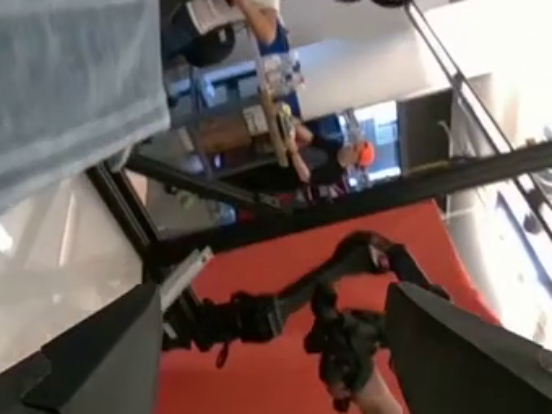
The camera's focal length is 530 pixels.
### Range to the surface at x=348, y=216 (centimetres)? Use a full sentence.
In camera coordinates, the surface at x=348, y=216 has a depth of 75.7 cm.

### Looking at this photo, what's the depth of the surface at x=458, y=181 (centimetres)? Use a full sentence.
The range from the camera to the surface at x=458, y=181 is 74.4 cm.

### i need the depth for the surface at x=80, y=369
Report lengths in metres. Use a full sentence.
Looking through the camera, the surface at x=80, y=369 is about 0.066 m away.

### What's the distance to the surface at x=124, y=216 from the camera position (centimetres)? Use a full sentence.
The estimated depth of the surface at x=124, y=216 from the camera is 71.6 cm.

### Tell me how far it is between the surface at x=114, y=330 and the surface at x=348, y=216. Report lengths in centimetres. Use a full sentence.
The surface at x=348, y=216 lies at a distance from the surface at x=114, y=330 of about 68.9 cm.

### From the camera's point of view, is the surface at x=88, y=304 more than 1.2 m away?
no

